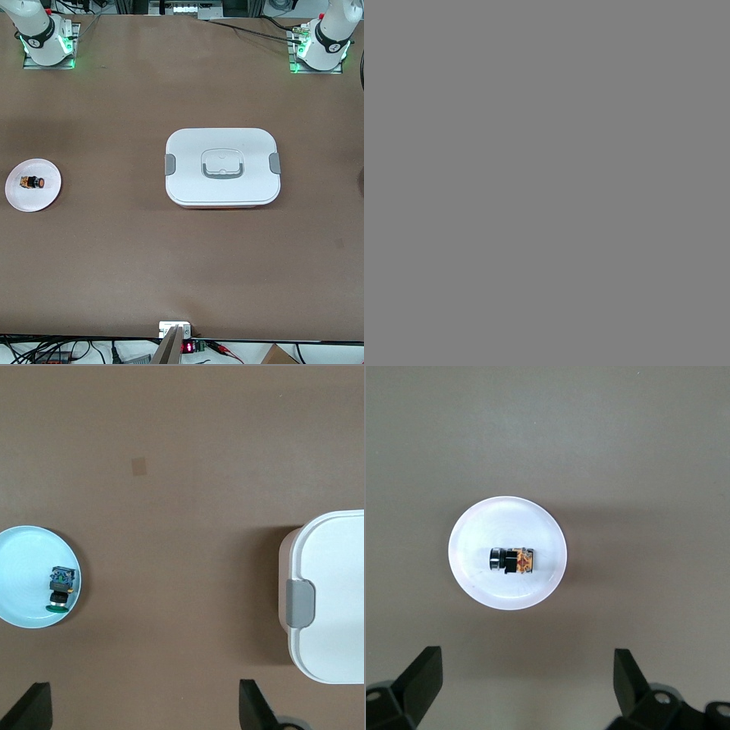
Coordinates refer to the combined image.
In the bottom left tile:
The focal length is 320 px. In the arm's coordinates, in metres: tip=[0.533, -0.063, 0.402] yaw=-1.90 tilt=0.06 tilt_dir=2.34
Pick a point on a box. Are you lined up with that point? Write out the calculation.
Box: at (361, 611)
Spot straight below the gripper: (168, 568)
Gap right in the picture ≈ 0.259 m
Gap up in the picture ≈ -0.038 m
Picture right, in the arm's axes = (cos(yaw), sin(yaw)) = (cos(-1.90), sin(-1.90)) = (-0.323, -0.946)
Picture up, in the arm's axes = (-sin(yaw), cos(yaw)) = (0.946, -0.323)
Move = gap right * picture right + gap up * picture up = 0.259 * (-0.323, -0.946) + (-0.038) * (0.946, -0.323) = (-0.120, -0.233) m
New position = tip + move = (0.533, -0.063) + (-0.120, -0.233) = (0.413, -0.296) m
Distance to move = sqrt((-0.120)^2 + (-0.233)^2) = 0.262 m
Lined up (within 0.02 m)? 0.262 >= 0.02, so no
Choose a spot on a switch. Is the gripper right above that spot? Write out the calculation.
Switch: at (60, 587)
Spot straight below the gripper: (168, 568)
Gap right in the picture ≈ -0.185 m
Gap up in the picture ≈ -0.026 m
Picture right, in the arm's axes = (cos(yaw), sin(yaw)) = (cos(-1.90), sin(-1.90)) = (-0.323, -0.946)
Picture up, in the arm's axes = (-sin(yaw), cos(yaw)) = (0.946, -0.323)
Move = gap right * picture right + gap up * picture up = -0.185 * (-0.323, -0.946) + (-0.026) * (0.946, -0.323) = (0.035, 0.183) m
New position = tip + move = (0.533, -0.063) + (0.035, 0.183) = (0.568, 0.120) m
Distance to move = sqrt(0.035^2 + 0.183^2) = 0.186 m
Lined up (within 0.02 m)? 0.186 >= 0.02, so no
